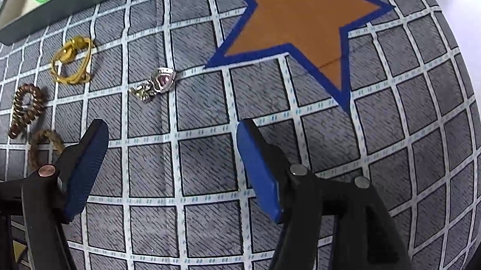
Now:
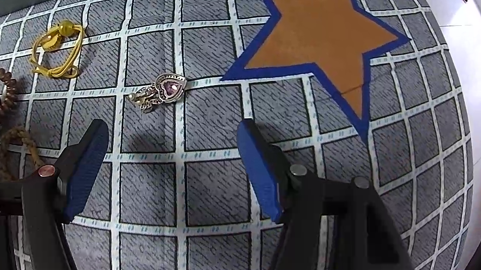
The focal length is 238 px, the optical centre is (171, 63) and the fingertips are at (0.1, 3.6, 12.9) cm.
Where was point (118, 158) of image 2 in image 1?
[126, 142]
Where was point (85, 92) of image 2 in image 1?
[97, 92]
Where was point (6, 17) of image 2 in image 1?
[27, 39]
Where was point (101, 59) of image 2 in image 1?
[108, 64]
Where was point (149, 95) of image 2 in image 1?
[147, 88]
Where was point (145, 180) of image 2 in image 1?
[148, 159]
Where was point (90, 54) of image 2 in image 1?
[99, 61]
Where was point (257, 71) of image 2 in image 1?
[236, 56]
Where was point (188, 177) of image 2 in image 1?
[181, 153]
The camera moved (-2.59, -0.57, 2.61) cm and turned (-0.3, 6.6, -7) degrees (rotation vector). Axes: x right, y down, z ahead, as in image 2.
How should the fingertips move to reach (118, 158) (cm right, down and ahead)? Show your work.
In image 1: (126, 142)
Lens distortion: small
Without the rotation = (126, 142) rotated by (0.3, -6.6, 7) degrees = (87, 135)
Disparity in x = 87 − 118 = -31 px
Pixels from centre = 87 − 171 = -84 px
Depth = (focal length × move right − pixels from centre × move ahead) / disparity = (238 × (-2.59) − (-84) × 2.61) / (-31) = (-616.42 − (-219.24)) / (-31) = -397.18 / (-31) = 12.8 cm
Right of the camera ≈ -3.1 cm
Down from the camera ≈ 5.5 cm
Offset = (right, down, depth) − fingertips = (-3.1, 5.5, 12.8) − (0.1, 3.6, 12.9) = (-3.2, 1.9, -0.1) cm
Would closing now pinch that exact spot? maybe
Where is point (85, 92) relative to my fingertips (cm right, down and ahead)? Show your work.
In image 1: (97, 92)
Lens distortion: small
Without the rotation = (97, 92) rotated by (0.3, -6.6, 7) degrees = (63, 81)
Disparity in x = 63 − 85 = -22 px
Pixels from centre = 63 − 171 = -108 px
Depth = (focal length × move right − pixels from centre × move ahead) / disparity = (238 × (-2.59) − (-108) × 2.61) / (-22) = (-616.42 − (-281.88)) / (-22) = -334.54 / (-22) = 15.2 cm
Right of the camera ≈ -5.8 cm
Down from the camera ≈ 1.9 cm
Offset = (right, down, depth) − fingertips = (-5.8, 1.9, 15.2) − (0.1, 3.6, 12.9) = (-5.9, -1.7, 2.3) cm
Would closing now pinch that exact spot? no
